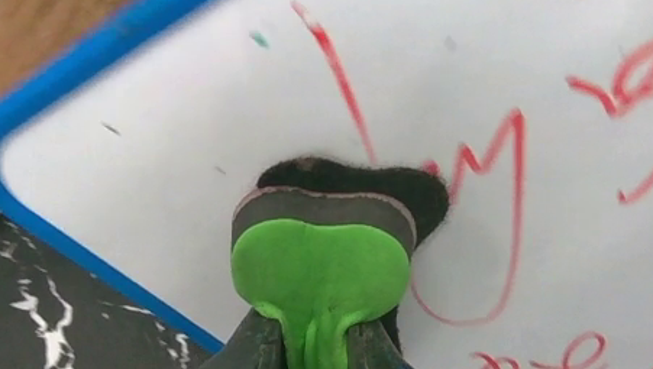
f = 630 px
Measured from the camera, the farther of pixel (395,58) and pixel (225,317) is pixel (225,317).
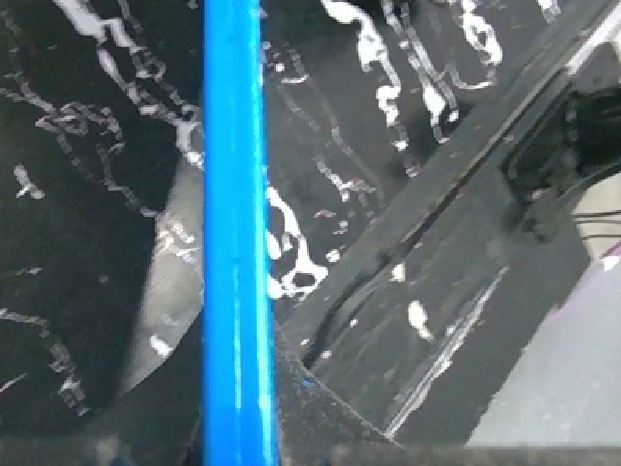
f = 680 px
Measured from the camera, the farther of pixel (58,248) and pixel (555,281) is pixel (555,281).
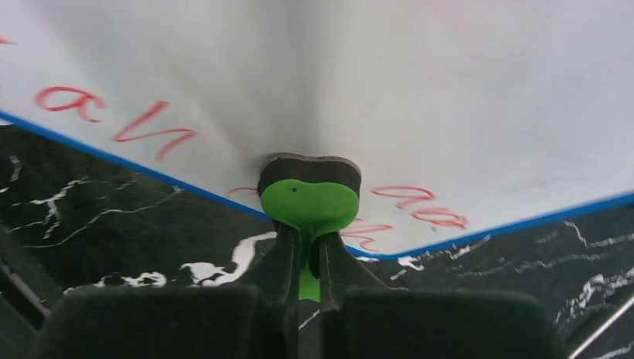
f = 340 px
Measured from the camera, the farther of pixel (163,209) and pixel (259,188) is pixel (163,209).
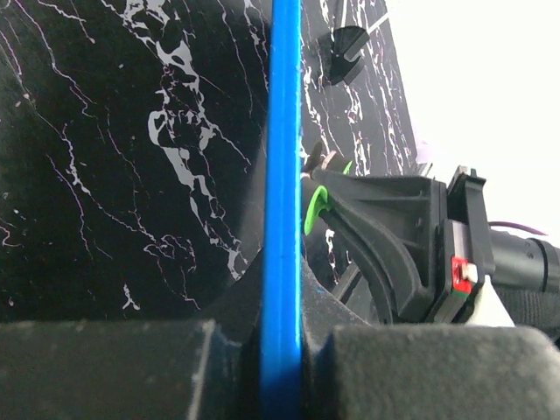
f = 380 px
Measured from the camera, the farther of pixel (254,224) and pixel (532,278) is pixel (254,224).
